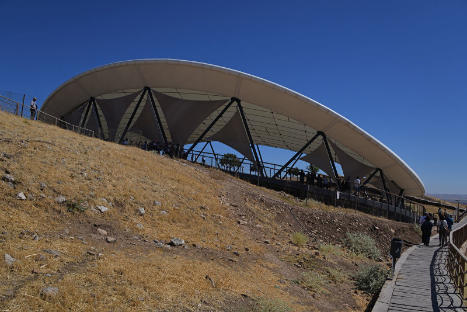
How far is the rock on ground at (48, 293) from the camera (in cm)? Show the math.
Edges: (39, 293), (58, 291)
Physical span ~ 28.5 cm
Span in pixels = sqrt((58 - 39)**2 + (293 - 291)**2) = 19 px
Focal length ~ 330 px
Depth = focal length * physical span / span in pixels = 330 * 28.5 / 19 = 495.0 cm
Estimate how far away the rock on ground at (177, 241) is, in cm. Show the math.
Edges: (170, 241), (184, 242)
Physical span ~ 40.4 cm
Span in pixels = sqrt((184 - 170)**2 + (242 - 241)**2) = 14 px
Depth = focal length * physical span / span in pixels = 330 * 40.4 / 14 = 952.3 cm
